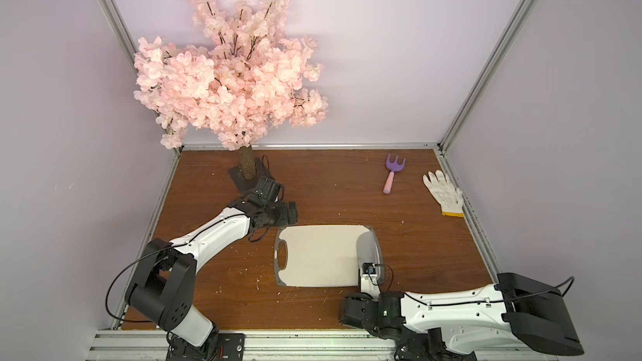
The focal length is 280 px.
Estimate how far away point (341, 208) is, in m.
1.03
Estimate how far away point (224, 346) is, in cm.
75.7
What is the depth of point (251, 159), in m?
1.04
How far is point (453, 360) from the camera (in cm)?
63.6
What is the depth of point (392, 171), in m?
1.12
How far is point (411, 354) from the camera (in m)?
0.73
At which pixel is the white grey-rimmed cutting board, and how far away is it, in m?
(320, 256), 0.918 m
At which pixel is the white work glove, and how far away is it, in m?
(450, 198), 1.053 m
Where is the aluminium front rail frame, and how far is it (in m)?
(312, 350), 0.763 m
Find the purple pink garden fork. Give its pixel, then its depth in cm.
(395, 166), 115.1 cm
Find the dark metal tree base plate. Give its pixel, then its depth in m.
(245, 185), 1.106 m
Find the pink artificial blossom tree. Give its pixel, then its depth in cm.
(234, 84), 73.6 cm
